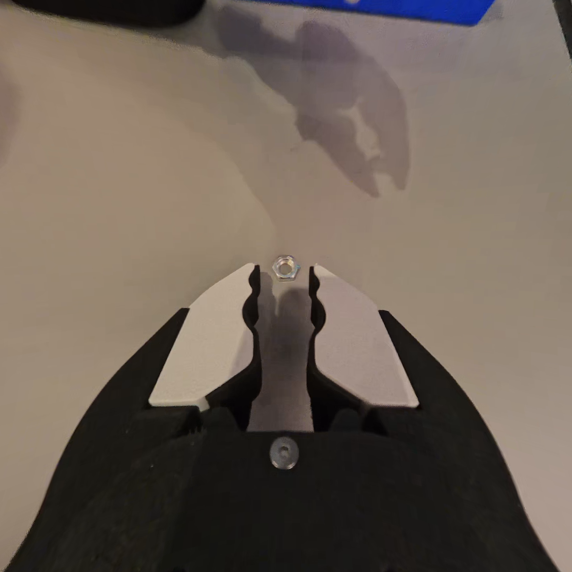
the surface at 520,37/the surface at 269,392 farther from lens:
The surface at 520,37.
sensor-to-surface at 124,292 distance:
16.0 centimetres.
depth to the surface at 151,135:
19.4 centimetres.
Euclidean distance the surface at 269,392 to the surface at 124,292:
11.6 centimetres.
